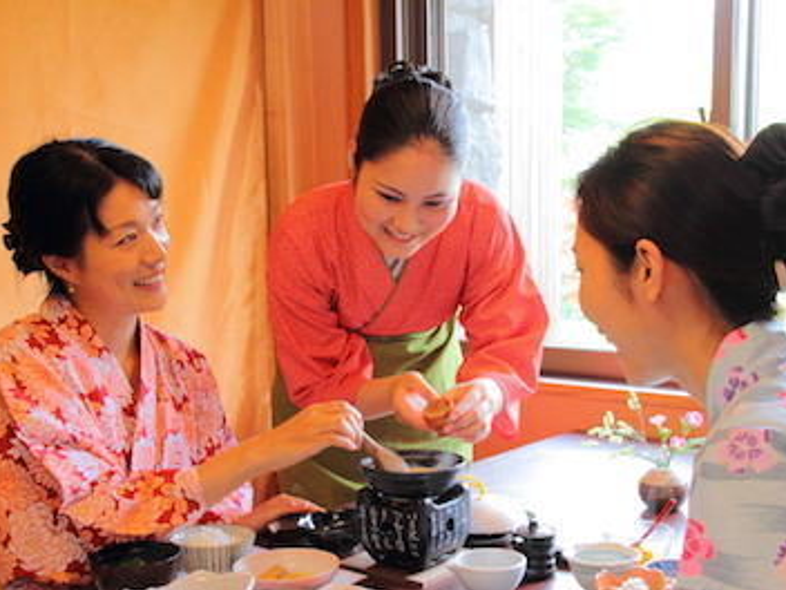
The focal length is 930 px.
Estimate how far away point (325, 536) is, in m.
1.760
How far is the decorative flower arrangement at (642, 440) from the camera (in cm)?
213.9
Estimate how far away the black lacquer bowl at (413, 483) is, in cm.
157.8
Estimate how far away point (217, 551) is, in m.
1.626
